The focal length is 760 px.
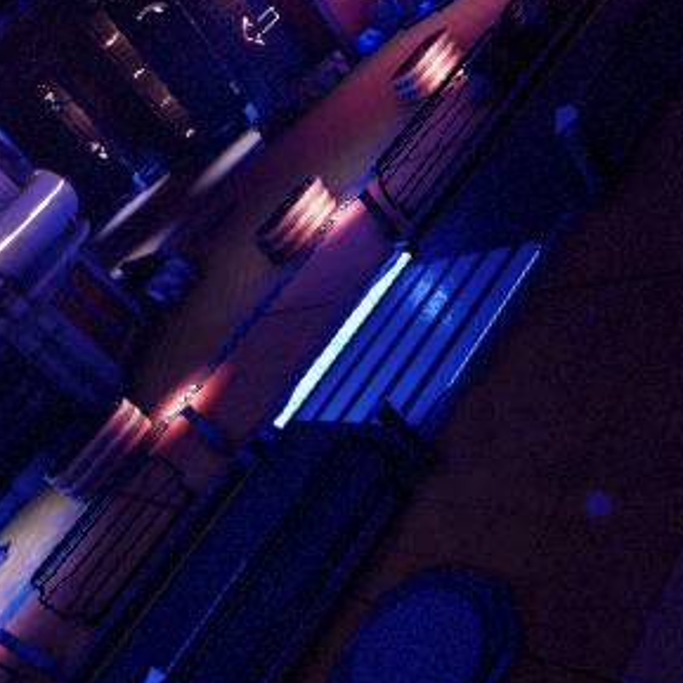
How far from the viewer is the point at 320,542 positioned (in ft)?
31.6

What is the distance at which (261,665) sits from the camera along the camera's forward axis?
8506 mm

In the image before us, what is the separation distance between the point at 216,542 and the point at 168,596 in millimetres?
1058

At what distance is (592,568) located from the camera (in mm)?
6319

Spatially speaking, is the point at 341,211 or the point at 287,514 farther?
the point at 341,211

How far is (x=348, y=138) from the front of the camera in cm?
2424

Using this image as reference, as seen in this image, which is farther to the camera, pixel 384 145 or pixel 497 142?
pixel 384 145

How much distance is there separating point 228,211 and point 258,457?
52.9 ft

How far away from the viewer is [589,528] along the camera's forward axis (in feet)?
22.0

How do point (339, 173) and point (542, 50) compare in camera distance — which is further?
point (339, 173)

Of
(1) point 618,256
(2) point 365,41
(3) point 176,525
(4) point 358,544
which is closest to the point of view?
(4) point 358,544

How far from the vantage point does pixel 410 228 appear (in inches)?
608

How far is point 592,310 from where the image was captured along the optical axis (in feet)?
30.6

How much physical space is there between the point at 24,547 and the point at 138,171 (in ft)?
110

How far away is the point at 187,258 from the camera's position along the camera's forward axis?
24157 mm

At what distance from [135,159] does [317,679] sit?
144 ft

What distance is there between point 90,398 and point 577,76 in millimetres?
13101

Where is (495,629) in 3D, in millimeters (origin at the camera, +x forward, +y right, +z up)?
(6357, 1383, -2588)

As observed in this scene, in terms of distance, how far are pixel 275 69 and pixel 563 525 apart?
3082 centimetres

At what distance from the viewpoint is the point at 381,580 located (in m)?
7.99

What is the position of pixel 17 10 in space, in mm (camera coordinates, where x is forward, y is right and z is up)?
(31009, -11535, 11531)

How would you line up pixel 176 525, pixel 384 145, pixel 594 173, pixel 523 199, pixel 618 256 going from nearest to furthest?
pixel 618 256, pixel 594 173, pixel 176 525, pixel 523 199, pixel 384 145

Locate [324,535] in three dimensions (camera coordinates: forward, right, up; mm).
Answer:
(9696, -203, -2577)
